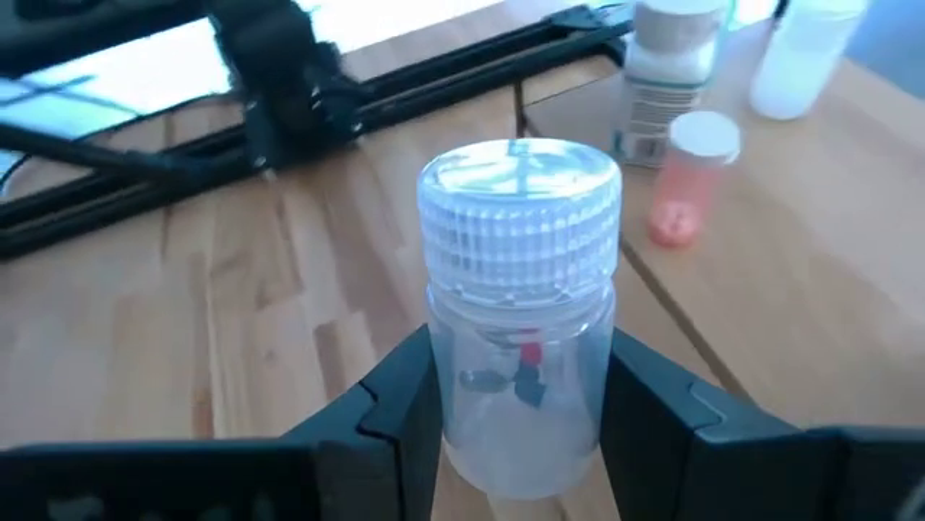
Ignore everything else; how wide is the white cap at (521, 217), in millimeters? 33 mm
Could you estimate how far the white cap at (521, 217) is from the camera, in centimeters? 7.1 cm
